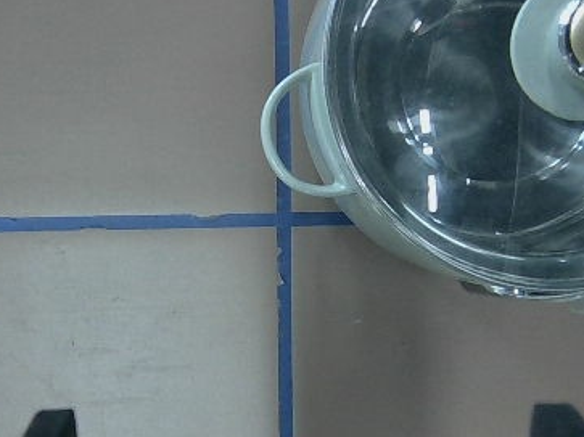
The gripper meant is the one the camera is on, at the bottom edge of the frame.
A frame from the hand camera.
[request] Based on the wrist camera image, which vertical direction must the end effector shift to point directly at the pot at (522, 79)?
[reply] Up, in the camera frame.
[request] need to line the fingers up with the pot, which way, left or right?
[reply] Right, that's it.
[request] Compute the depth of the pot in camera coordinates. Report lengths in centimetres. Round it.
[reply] Close to 35 cm.
